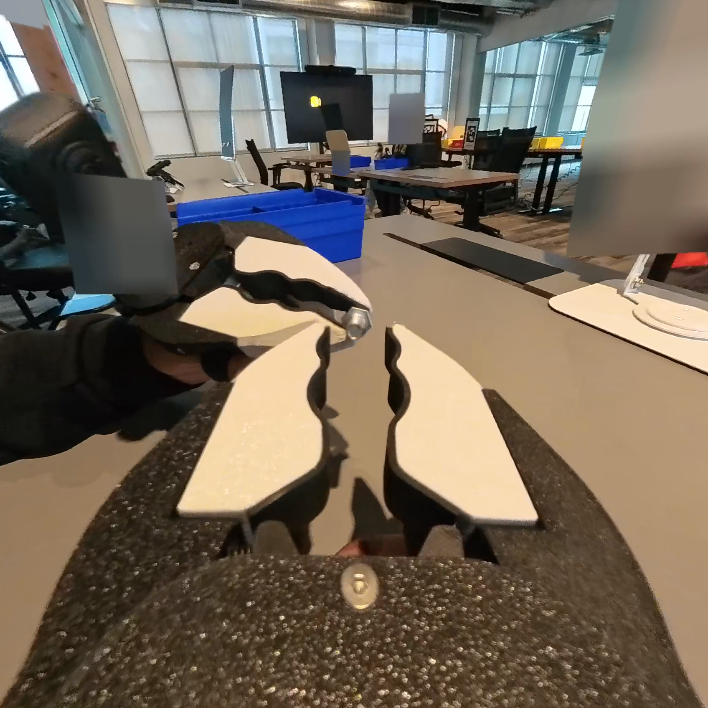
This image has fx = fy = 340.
Operator: Estimate how far from the lens the spot at pixel (597, 279) is. (Unit: millimeters)
Robot: Approx. 486 mm.
Operator: How far off is the spot at pixel (323, 672) from whoever took this picture? (Unit: millimeters)
Robot: Approx. 41 mm.
Operator: how far between the spot at pixel (112, 118) and the spot at pixel (76, 424)
(Unit: millimeters)
Robot: Approx. 6584 mm.
Operator: how far between the spot at pixel (597, 279) and the spot at pixel (323, 672)
(Unit: millimeters)
Robot: Approx. 592 mm.
